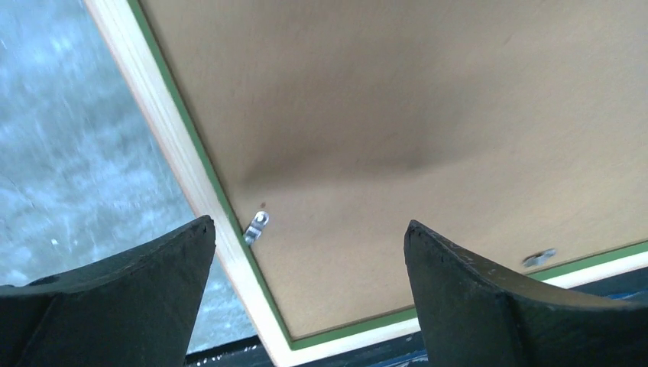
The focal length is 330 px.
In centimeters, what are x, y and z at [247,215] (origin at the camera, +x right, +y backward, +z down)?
(-4.2, -18.3, 1.7)

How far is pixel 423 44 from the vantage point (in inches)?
6.07

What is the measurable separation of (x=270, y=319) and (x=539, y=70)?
8.37 inches

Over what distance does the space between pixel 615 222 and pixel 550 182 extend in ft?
0.233

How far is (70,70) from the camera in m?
0.147

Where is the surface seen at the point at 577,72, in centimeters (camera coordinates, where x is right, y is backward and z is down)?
(13.3, -17.0, -5.9)

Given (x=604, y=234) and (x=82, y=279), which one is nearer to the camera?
(x=82, y=279)

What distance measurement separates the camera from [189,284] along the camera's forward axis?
120mm

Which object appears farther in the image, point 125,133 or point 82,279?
point 125,133

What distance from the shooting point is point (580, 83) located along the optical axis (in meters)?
0.173

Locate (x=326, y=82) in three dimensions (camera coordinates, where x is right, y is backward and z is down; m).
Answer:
(0.002, -0.156, -0.049)

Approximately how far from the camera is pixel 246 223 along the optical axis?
0.186 m

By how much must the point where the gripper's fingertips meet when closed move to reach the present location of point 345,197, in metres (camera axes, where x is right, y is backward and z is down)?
(0.019, -0.037, -0.011)

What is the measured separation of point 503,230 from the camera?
214 millimetres

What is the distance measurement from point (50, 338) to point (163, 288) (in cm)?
4.1

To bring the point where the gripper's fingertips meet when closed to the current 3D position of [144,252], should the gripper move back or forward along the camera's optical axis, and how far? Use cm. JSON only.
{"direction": "back", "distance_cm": 5.1}

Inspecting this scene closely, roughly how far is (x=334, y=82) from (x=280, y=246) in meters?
0.098

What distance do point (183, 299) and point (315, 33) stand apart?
0.120 m

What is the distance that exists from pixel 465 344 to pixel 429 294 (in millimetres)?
28

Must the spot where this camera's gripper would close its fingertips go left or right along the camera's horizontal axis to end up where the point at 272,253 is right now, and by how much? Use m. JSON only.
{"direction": "left", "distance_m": 0.024}

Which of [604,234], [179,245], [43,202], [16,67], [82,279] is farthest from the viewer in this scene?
[604,234]

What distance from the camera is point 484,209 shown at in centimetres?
20.4

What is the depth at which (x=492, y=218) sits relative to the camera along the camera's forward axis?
0.683 ft

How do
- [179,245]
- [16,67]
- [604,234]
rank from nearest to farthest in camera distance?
[179,245], [16,67], [604,234]

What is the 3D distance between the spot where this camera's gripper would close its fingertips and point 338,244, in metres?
0.057

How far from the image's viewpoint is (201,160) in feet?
0.529

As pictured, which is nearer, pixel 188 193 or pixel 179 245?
pixel 179 245
